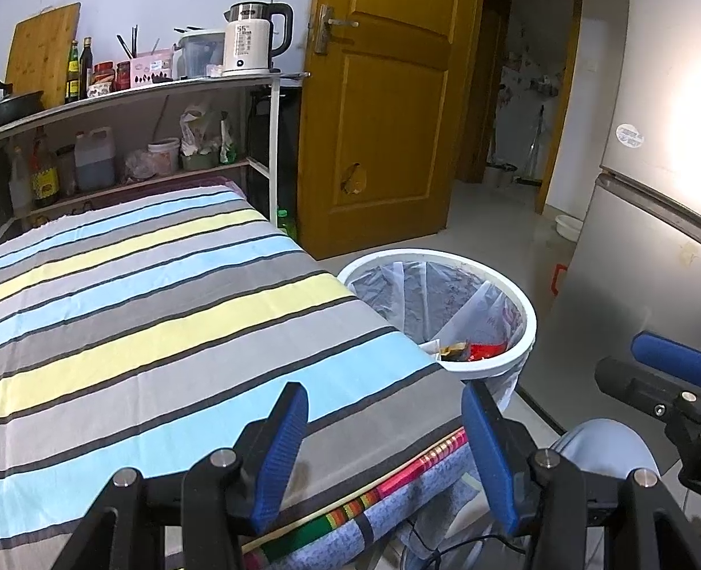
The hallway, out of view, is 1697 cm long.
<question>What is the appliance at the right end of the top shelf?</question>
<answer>An electric kettle</answer>
<question>The spot at (133, 446) is it farther from camera than the spot at (394, 82)?</question>
<answer>nope</answer>
<question>Which of the varnished orange-brown wooden door at (388, 94) or the spot at (616, 230) is the shorter distance from the camera?</question>
<answer>the spot at (616, 230)</answer>
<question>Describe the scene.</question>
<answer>A table or bed-like surface covered with a striped cloth fills the left of the view, with a lined bin beside it. Behind are shelves of bottles and kitchen items, an open wooden door and a doorway, with a metallic fridge on the right. Black and blue gripper fingers reach in from the bottom and right edges.</answer>
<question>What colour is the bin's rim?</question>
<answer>White</answer>
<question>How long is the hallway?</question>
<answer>1697 cm</answer>
<question>What's the camera's distance to the spot at (419, 462)? Use millimetres.</question>
<answer>roughly 175mm</answer>
